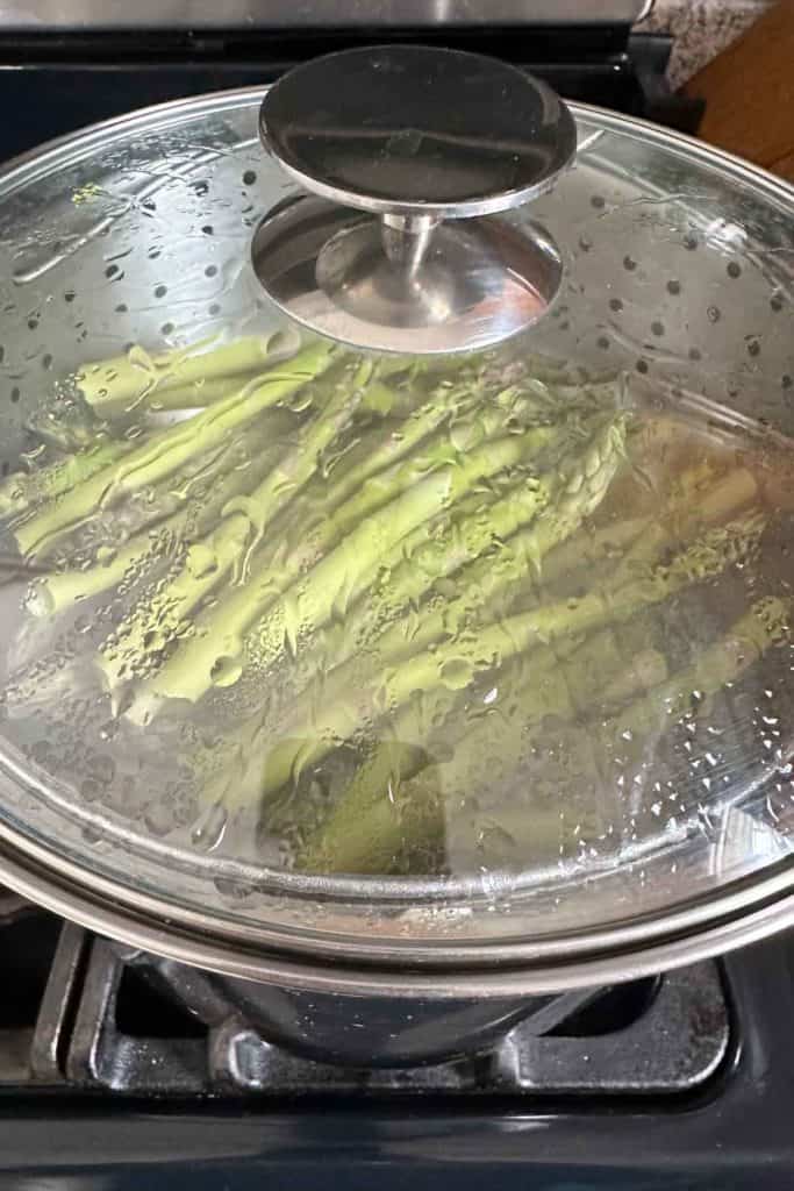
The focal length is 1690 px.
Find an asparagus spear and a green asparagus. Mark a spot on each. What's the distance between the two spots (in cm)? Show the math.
Asparagus spear: pixel (494, 650), depth ≈ 35.3 cm
Green asparagus: pixel (169, 450), depth ≈ 37.6 cm
Difference in the image plane ≈ 8.4 cm
Depth difference = 37.6 - 35.3 = 2.3 cm
Distance = sqrt(difference in the image plane^2 + depth difference^2) = sqrt(8.4^2 + 2.3^2) = 8.7 cm
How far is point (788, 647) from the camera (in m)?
0.36
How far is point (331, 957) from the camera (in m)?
0.32
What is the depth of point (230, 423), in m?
0.38
